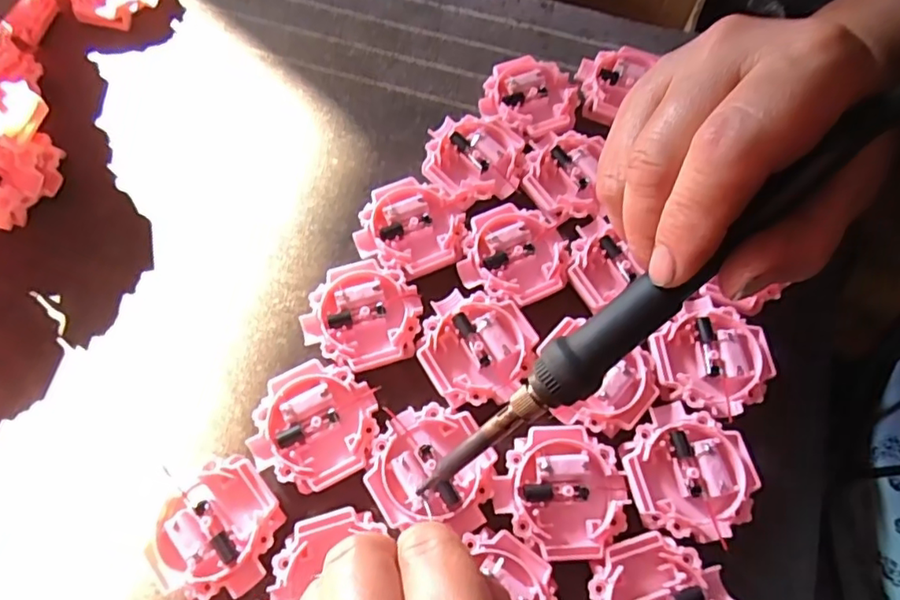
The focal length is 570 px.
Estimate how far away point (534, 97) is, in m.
0.32
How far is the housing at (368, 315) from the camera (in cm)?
27.2
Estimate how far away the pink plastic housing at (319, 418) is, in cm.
25.1
